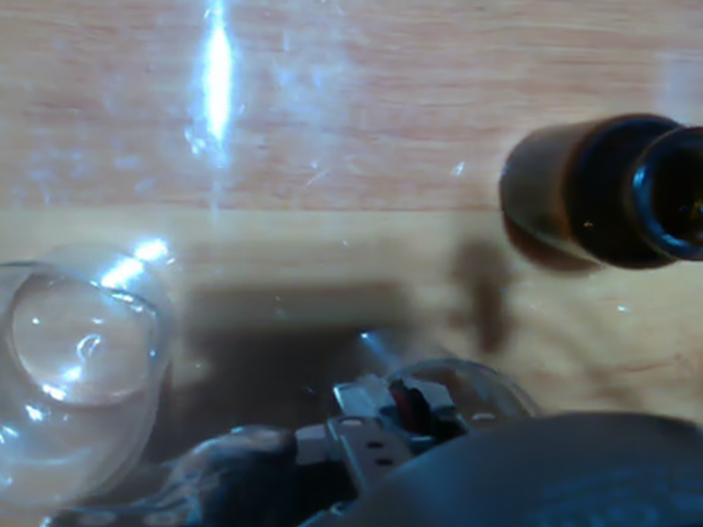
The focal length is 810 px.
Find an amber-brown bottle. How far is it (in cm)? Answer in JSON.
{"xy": [634, 188], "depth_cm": 25.4}
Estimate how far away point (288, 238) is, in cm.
35.2
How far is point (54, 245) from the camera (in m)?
0.35
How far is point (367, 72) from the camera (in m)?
0.35
